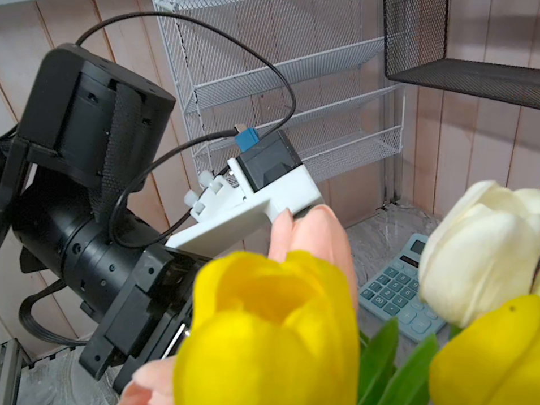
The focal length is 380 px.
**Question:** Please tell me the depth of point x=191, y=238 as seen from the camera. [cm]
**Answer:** 20.6 cm

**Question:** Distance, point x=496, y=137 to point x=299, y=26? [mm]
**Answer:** 351 mm

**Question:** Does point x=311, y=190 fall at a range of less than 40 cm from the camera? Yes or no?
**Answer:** Yes

